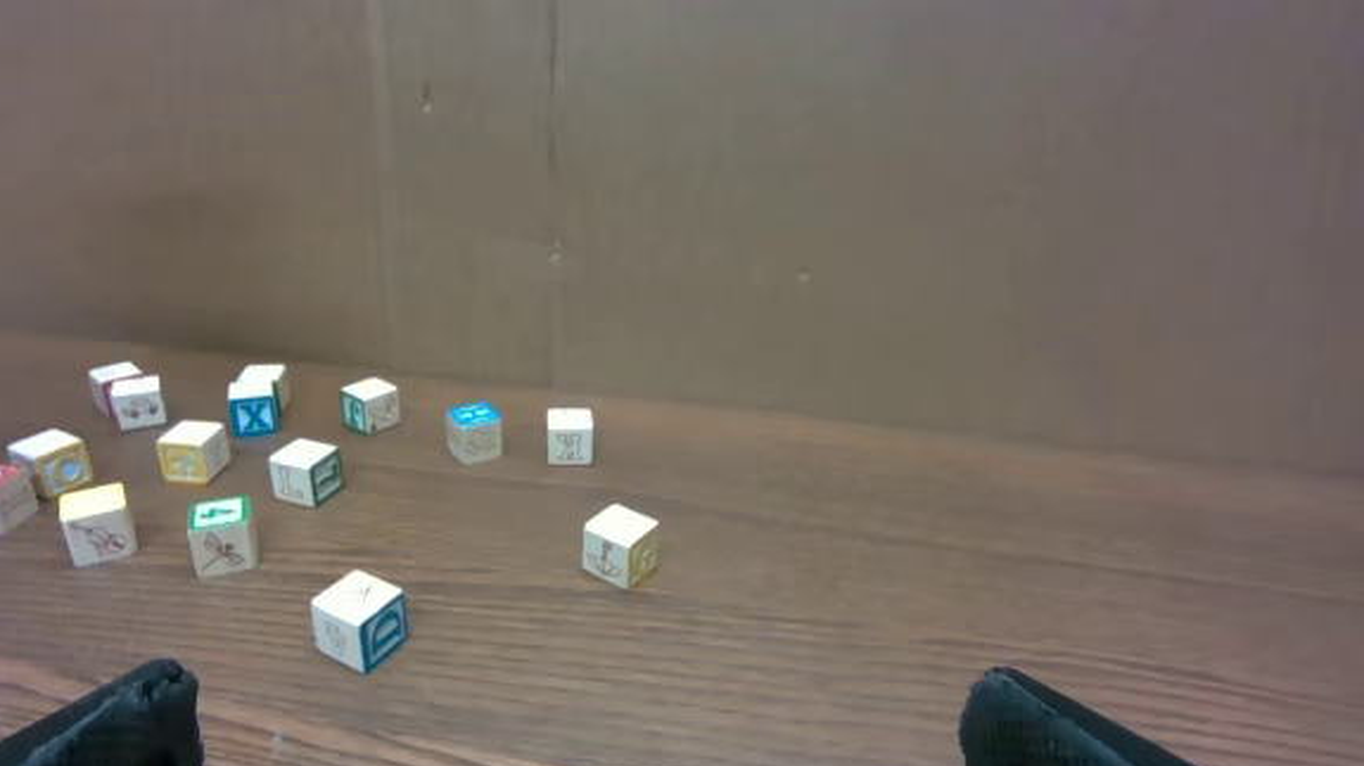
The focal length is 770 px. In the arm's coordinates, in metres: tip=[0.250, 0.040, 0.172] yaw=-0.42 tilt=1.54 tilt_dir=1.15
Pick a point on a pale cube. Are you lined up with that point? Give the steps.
Pale cube: pixel (221, 530)
Spot straight below the gripper: below the image
Error right in the image ≈ -0.194 m
Error up in the image ≈ 0.264 m
Image right, in the arm's axes = (cos(yaw), sin(yaw)) = (cos(-0.42), sin(-0.42)) = (0.913, -0.408)
Image up, in the arm's axes = (-sin(yaw), cos(yaw)) = (0.408, 0.913)
Move = error right · image right + error up · image up = -0.194 · (0.913, -0.408) + 0.264 · (0.408, 0.913) = (-0.069, 0.320) m
Goal = tip + move = (0.250, 0.040) + (-0.069, 0.320) = (0.181, 0.360) m
Distance to move = √((-0.069)² + 0.320²) = 0.327 m
Lined up (within 0.02 m)? 0.327 ≥ 0.02, so no
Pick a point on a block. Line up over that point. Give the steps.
Block: pixel (359, 615)
Spot straight below the gripper: below the image
Error right in the image ≈ -0.103 m
Error up in the image ≈ 0.198 m
Image right, in the arm's axes = (cos(yaw), sin(yaw)) = (cos(-0.42), sin(-0.42)) = (0.913, -0.408)
Image up, in the arm's axes = (-sin(yaw), cos(yaw)) = (0.408, 0.913)
Move = error right · image right + error up · image up = -0.103 · (0.913, -0.408) + 0.198 · (0.408, 0.913) = (-0.013, 0.223) m
Goal = tip + move = (0.250, 0.040) + (-0.013, 0.223) = (0.237, 0.263) m
Distance to move = √((-0.013)² + 0.223²) = 0.223 m
Lined up before the move (within 0.02 m)? 0.223 ≥ 0.02, so no
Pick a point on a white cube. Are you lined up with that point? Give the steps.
White cube: pixel (617, 532)
Spot straight below the gripper: below the image
Error right in the image ≈ 0.013 m
Error up in the image ≈ 0.270 m
Image right, in the arm's axes = (cos(yaw), sin(yaw)) = (cos(-0.42), sin(-0.42)) = (0.913, -0.408)
Image up, in the arm's axes = (-sin(yaw), cos(yaw)) = (0.408, 0.913)
Move = error right · image right + error up · image up = 0.013 · (0.913, -0.408) + 0.270 · (0.408, 0.913) = (0.122, 0.241) m
Goal = tip + move = (0.250, 0.040) + (0.122, 0.241) = (0.372, 0.281) m
Distance to move = √(0.122² + 0.241²) = 0.270 m
Lined up (within 0.02 m)? 0.270 ≥ 0.02, so no
